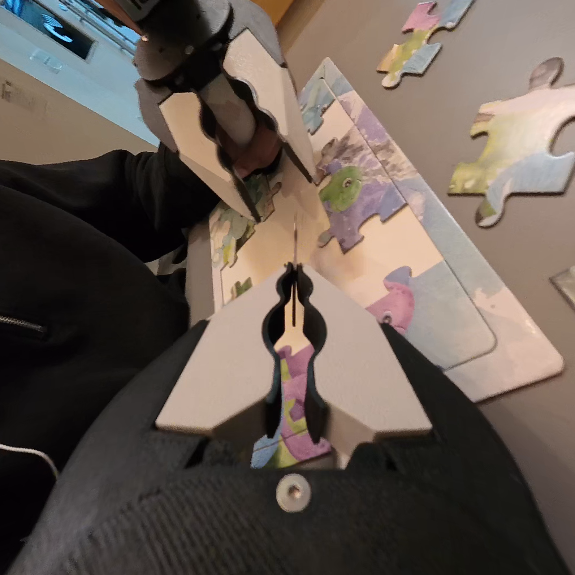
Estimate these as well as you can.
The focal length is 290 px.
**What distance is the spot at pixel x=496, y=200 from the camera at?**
I'd estimate 12.7 cm.

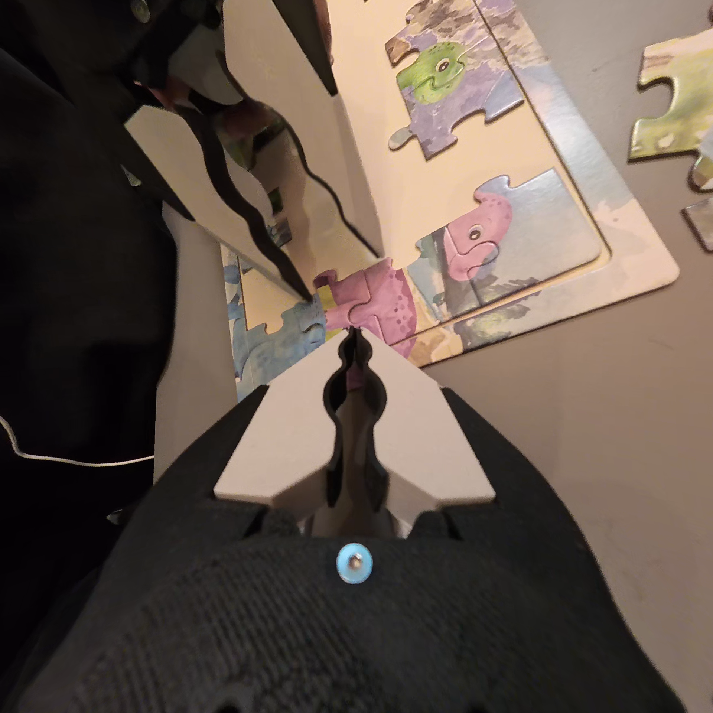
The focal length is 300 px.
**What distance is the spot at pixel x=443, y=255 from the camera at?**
I'd estimate 14.4 cm.

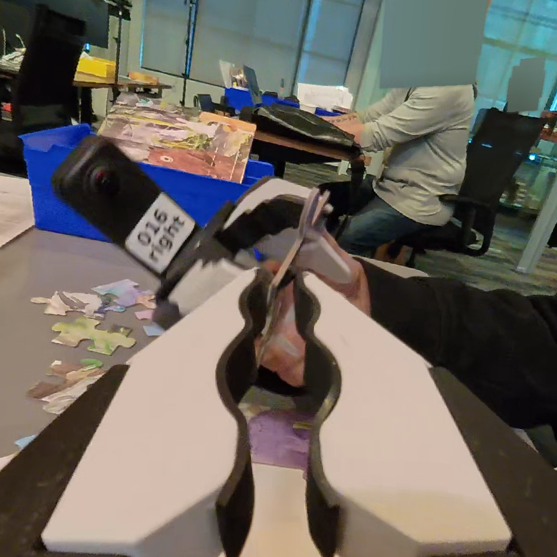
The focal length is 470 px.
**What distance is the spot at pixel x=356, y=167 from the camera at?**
I'd estimate 177.0 cm.

